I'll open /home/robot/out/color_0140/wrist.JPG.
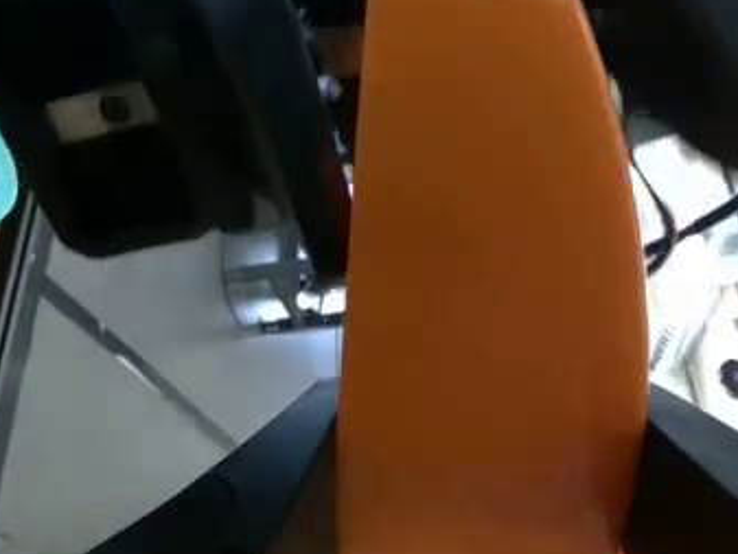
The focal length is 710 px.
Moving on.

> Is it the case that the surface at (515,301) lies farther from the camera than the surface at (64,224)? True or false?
False
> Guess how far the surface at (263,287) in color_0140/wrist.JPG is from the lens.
4013 mm
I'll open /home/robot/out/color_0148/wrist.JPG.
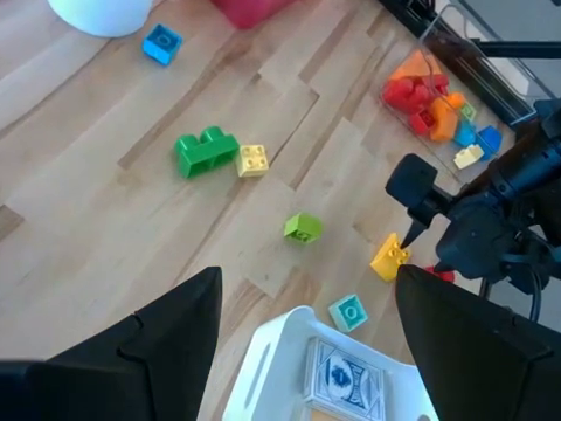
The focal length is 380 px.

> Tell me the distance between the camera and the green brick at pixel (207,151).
402 mm
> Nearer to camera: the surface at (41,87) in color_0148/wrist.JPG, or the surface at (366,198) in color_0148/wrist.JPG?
The surface at (41,87) in color_0148/wrist.JPG
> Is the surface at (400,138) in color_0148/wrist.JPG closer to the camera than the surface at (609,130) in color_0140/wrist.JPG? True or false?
False
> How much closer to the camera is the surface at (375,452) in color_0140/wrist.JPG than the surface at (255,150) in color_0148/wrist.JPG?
359 mm
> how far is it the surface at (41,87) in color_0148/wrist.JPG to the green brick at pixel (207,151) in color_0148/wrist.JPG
176 mm
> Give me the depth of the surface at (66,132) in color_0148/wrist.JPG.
375 mm
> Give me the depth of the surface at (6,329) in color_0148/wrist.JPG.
307 mm
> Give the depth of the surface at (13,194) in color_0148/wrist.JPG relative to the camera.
338 mm
